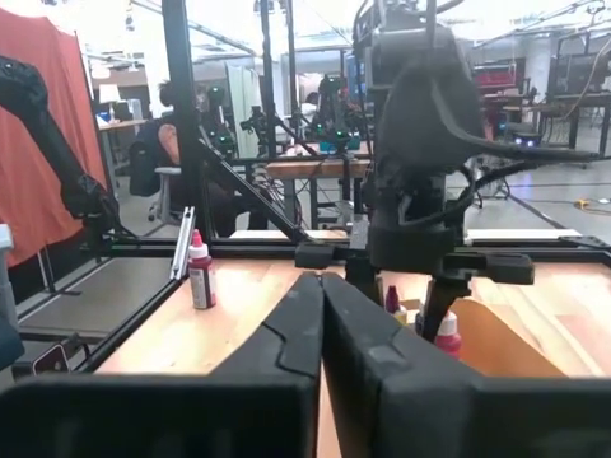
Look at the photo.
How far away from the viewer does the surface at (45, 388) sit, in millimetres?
34 mm from the camera.
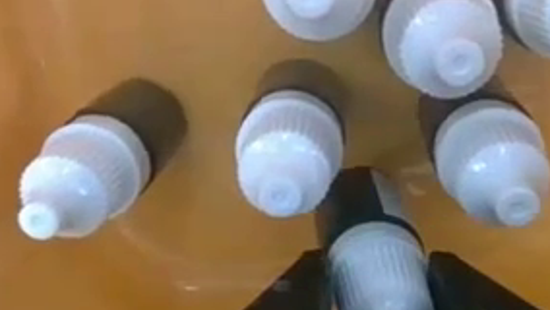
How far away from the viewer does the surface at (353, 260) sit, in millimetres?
96 mm from the camera.
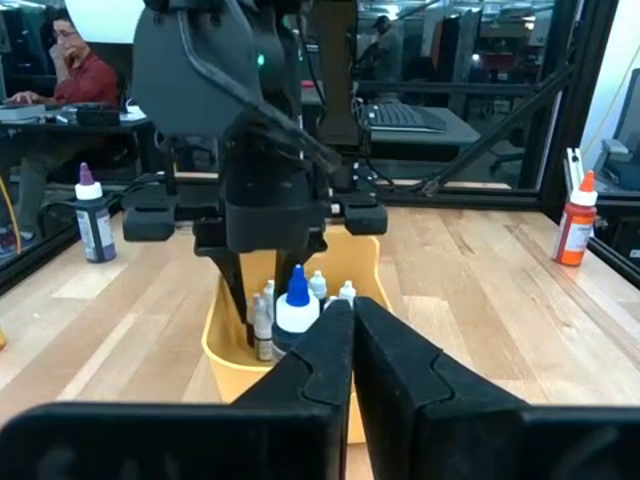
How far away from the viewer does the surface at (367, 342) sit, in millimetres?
84 mm from the camera.
